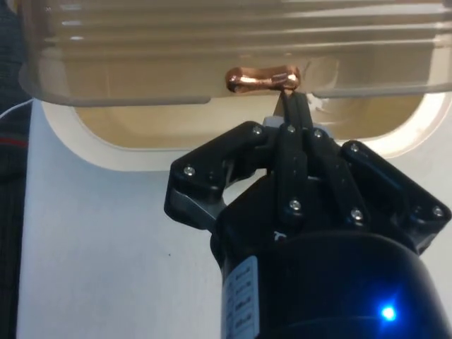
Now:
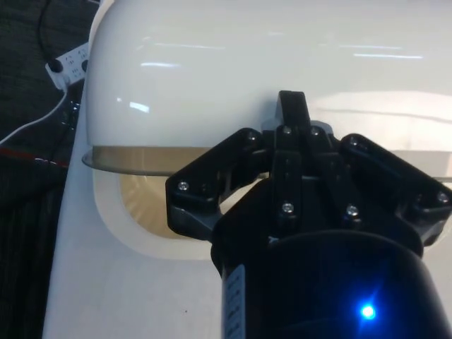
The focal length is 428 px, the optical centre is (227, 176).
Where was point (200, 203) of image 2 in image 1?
moved
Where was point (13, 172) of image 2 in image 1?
[8, 160]
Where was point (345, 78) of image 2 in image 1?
out of view
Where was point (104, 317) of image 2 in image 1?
[82, 265]
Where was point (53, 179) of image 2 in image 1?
hidden
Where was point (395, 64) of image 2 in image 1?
out of view
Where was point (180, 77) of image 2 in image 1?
out of view
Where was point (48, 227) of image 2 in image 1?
hidden
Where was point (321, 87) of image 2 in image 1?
out of view
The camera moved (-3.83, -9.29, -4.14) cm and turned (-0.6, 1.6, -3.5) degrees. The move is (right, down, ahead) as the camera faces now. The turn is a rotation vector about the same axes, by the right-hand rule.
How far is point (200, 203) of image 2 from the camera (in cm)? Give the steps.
Match in image 1: it moved, so can't triangulate
Estimated depth ≈ 16.1 cm
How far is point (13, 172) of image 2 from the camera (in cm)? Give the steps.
Match in image 1: (8, 160)
Lens distortion: small
With the camera's turn undone = (8, 160) rotated by (0.6, -1.6, 3.5) degrees = (-6, 141)
Disparity in y = 141 - 172 = -31 px
Pixels from centre = 141 - 176 = -35 px
Depth = (focal length × move down - pixels from centre × move ahead) / disparity = (428 × (-9.29) - (-35) × (-4.14)) / (-31) = (-3976.12 - 144.9) / (-31) = -4121.02 / (-31) = 132.9 cm
